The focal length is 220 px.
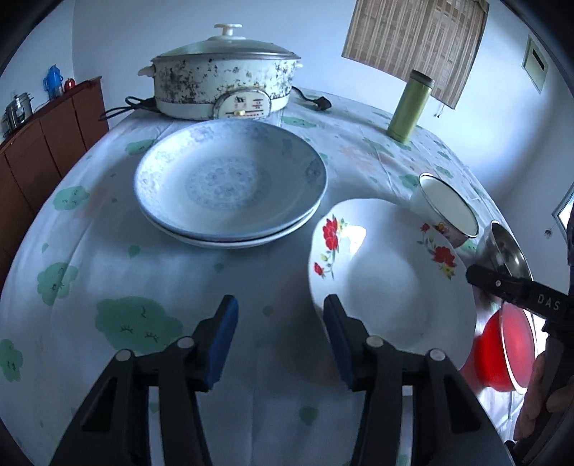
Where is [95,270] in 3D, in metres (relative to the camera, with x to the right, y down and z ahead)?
(-0.156, 0.021, 0.136)

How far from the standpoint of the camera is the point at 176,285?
0.146m

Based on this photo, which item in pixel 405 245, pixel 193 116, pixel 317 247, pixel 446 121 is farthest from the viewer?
pixel 446 121

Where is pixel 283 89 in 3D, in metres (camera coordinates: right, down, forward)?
(0.005, -0.272, 0.314)

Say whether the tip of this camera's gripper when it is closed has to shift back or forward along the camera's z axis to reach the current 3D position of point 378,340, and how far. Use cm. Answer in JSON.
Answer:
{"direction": "back", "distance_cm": 5.4}

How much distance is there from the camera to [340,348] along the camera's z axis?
3.34 inches

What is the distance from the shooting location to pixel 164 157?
191 mm

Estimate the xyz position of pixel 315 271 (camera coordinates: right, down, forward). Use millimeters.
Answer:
(23, 17, 141)

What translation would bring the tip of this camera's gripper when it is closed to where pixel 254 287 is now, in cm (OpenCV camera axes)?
(-1.9, -0.4, 2.6)

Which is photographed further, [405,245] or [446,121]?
[446,121]

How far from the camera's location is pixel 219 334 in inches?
3.33

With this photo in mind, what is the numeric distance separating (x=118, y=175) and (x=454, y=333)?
393mm

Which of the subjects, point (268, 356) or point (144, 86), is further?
point (144, 86)

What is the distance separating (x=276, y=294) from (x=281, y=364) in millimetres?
50

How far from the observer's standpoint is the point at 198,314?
0.452 feet

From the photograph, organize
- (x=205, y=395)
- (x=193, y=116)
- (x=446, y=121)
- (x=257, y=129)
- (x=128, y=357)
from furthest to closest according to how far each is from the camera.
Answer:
(x=446, y=121) → (x=193, y=116) → (x=257, y=129) → (x=205, y=395) → (x=128, y=357)

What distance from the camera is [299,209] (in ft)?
0.576

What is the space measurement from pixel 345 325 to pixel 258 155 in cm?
20.3

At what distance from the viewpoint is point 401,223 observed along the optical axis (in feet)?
0.655

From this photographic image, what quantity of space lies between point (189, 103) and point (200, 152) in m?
0.136

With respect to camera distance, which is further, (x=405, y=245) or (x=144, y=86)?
(x=144, y=86)

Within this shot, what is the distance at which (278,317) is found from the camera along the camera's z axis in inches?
5.77

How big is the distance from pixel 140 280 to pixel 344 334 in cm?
14.6

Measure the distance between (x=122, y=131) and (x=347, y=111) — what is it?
0.502m

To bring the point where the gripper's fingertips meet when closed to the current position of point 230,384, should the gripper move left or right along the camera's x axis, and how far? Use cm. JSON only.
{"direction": "left", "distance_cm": 3.0}

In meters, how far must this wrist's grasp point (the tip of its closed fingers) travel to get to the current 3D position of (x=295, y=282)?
0.037

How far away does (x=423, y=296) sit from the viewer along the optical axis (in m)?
0.175
